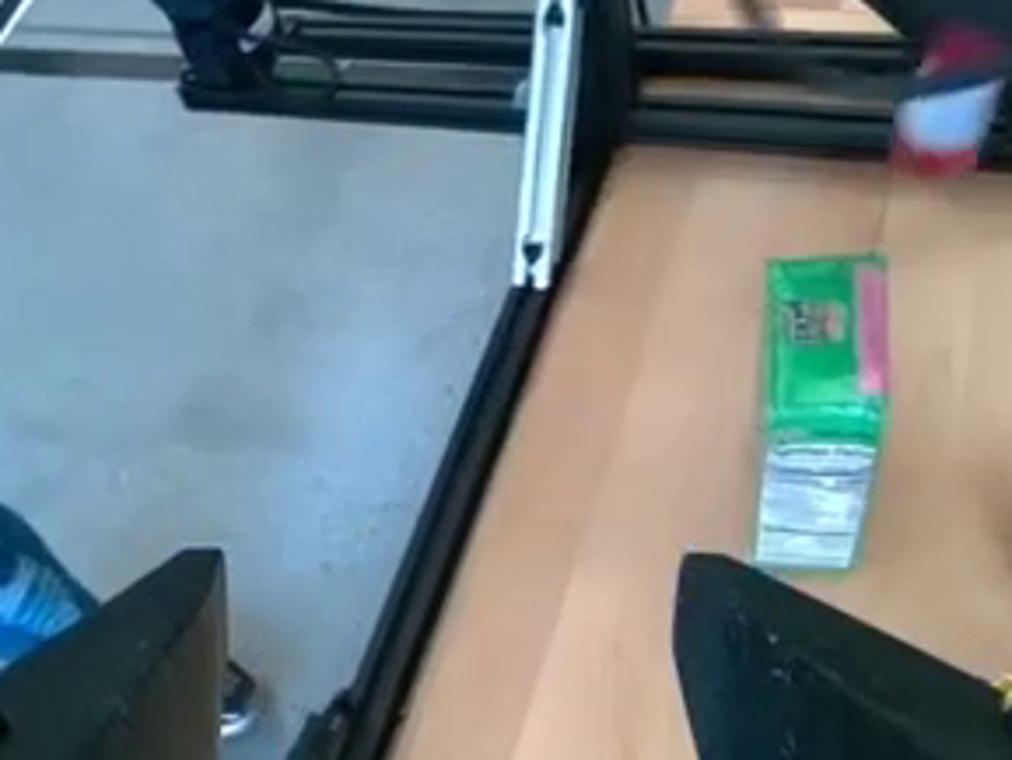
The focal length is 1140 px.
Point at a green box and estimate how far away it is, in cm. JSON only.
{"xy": [824, 387], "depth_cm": 37.8}
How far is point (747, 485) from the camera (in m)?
0.50
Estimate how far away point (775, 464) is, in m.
0.40
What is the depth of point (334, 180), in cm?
192.6
